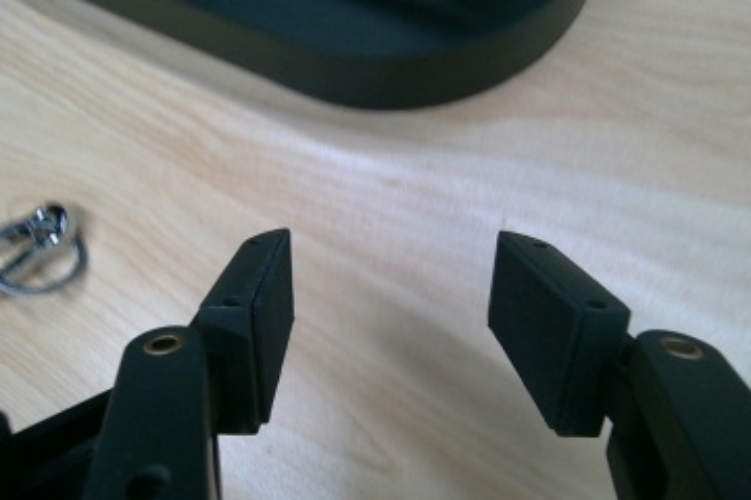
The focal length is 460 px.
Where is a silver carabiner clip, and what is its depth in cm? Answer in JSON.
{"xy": [42, 234], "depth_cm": 16.0}
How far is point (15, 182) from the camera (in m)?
0.18
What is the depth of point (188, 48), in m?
0.19
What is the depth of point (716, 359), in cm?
6.4
